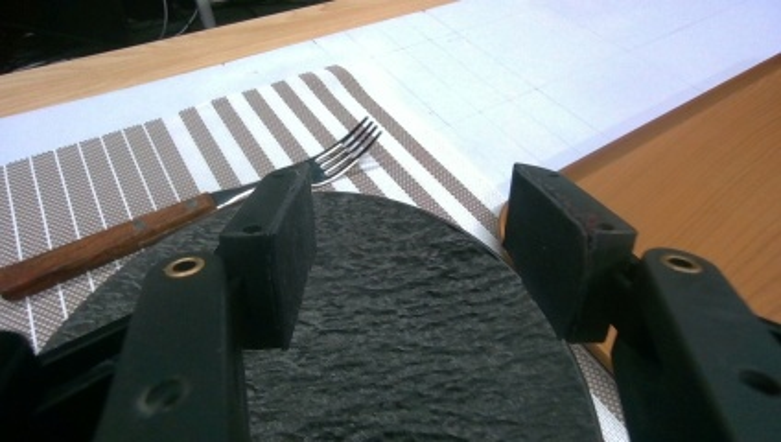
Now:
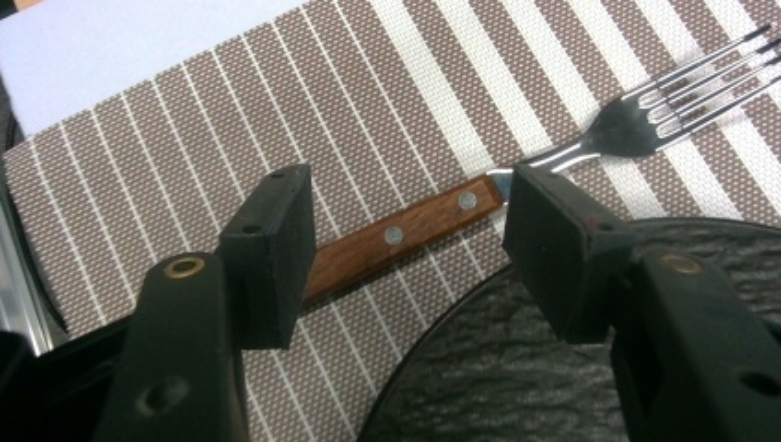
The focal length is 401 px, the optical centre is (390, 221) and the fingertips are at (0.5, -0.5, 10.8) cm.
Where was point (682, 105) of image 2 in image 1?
[340, 161]
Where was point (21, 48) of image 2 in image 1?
out of view
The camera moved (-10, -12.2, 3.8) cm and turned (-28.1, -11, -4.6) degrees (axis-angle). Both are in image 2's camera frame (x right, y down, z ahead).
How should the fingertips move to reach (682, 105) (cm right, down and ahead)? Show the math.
Same point in image 1: (340, 161)
Lens distortion: small
Corrected for the turn = (340, 161) rotated by (28.1, 11, 4.6) degrees = (432, -78)
Shift in x = 432 - 682 = -250 px
Pixels from centre = 432 - 390 = 42 px
Depth = (focal length × move right - pixels from centre × move ahead) / shift = (401 × (-10) - 42 × 3.8) / (-250) = (-4010 - 159.6) / (-250) = -4169.6 / (-250) = 16.7 cm
Right of the camera ≈ 12.3 cm
Down from the camera ≈ -4.9 cm
Offset = (right, down, depth) - fingertips = (12.3, -4.9, 16.7) - (0.5, -0.5, 10.8) = (11.8, -4.4, 5.9) cm
If I closed now, would that point be between the fingertips? no
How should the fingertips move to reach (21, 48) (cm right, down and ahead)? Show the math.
Same point in image 1: out of view, so can't triangulate
Depth by eye ≈ 20.7 cm
Right of the camera ≈ -19.2 cm
Down from the camera ≈ -9.0 cm
Offset = (right, down, depth) - fingertips = (-19.2, -9.0, 20.7) - (0.5, -0.5, 10.8) = (-19.7, -8.5, 9.9) cm
If I closed now, would that point be between the fingertips? no
